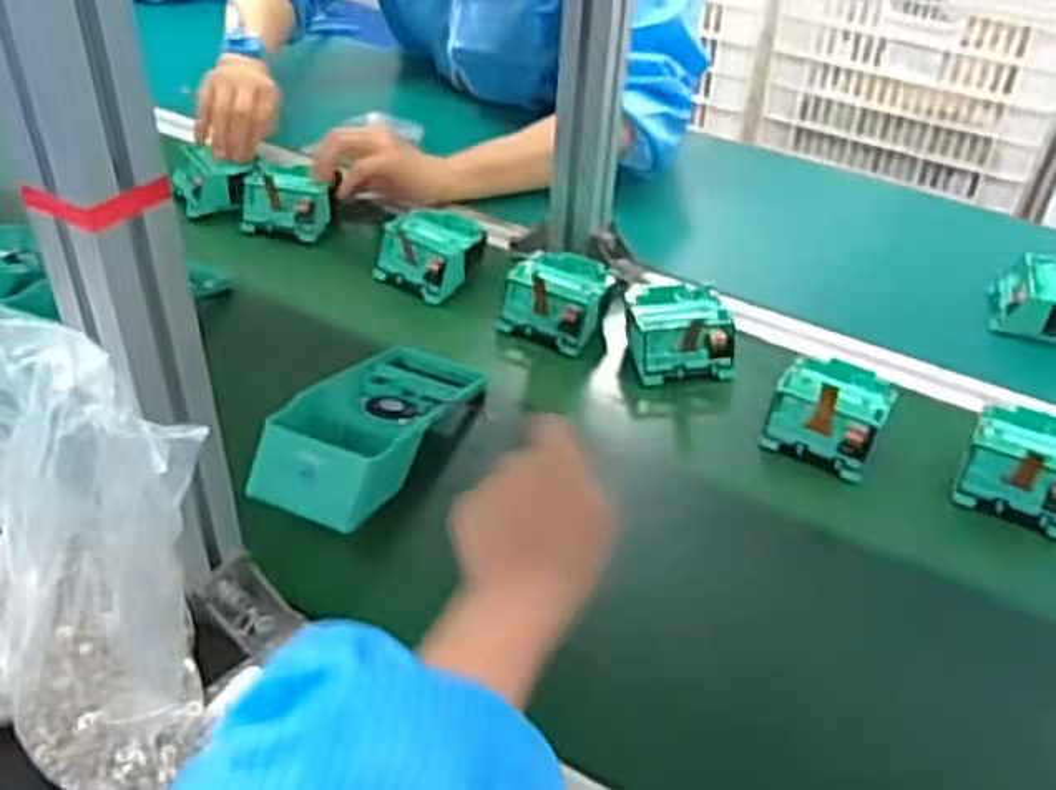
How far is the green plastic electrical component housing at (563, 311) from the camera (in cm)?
77.7
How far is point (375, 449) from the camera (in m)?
0.63
